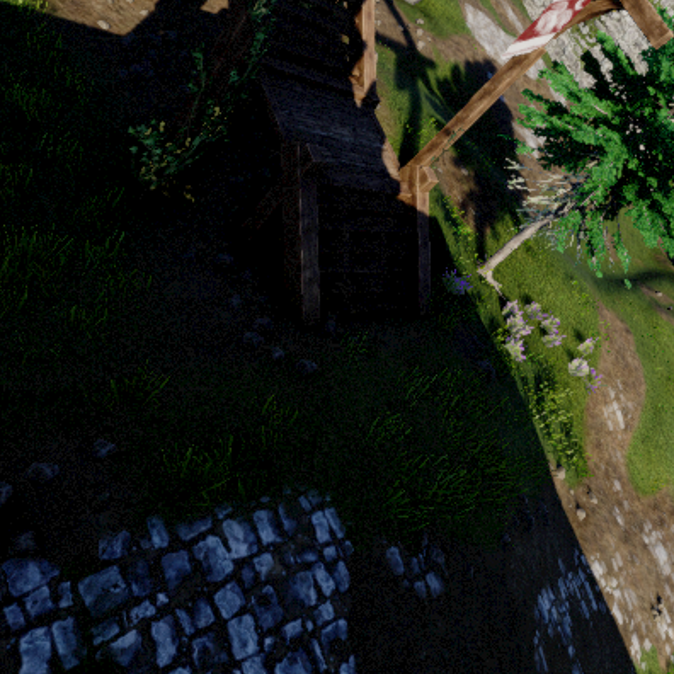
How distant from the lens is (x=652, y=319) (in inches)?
774

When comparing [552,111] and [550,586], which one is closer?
[550,586]

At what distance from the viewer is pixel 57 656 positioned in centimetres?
463

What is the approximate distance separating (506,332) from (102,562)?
9968 mm

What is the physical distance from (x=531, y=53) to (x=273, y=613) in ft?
34.5

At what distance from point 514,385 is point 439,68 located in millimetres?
14372

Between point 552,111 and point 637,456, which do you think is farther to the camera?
point 637,456

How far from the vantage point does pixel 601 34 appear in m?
11.4

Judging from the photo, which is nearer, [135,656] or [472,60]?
[135,656]

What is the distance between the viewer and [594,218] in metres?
11.7

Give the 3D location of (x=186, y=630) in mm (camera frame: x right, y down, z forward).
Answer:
(-1235, 2489, 5168)

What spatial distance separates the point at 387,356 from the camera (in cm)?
974

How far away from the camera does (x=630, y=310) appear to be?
19.0 m

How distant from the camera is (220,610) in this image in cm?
542

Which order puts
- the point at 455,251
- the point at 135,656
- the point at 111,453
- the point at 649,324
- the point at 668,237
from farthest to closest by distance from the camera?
1. the point at 649,324
2. the point at 455,251
3. the point at 668,237
4. the point at 111,453
5. the point at 135,656

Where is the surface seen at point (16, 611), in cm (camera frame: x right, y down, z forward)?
(-234, 202, 468)

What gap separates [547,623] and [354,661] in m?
4.90

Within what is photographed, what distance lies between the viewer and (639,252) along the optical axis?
2501 centimetres

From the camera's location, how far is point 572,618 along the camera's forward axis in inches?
398

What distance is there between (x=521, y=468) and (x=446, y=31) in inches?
783

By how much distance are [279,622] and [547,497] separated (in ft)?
26.2

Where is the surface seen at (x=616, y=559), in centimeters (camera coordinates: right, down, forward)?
(684, 534, 1289)

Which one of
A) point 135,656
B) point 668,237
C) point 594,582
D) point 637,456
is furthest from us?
point 637,456
